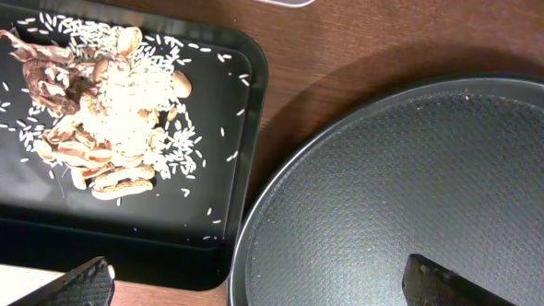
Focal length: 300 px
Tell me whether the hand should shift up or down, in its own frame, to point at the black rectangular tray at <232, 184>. down
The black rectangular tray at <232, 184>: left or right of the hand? left
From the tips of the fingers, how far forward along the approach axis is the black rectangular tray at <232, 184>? 14.1 centimeters
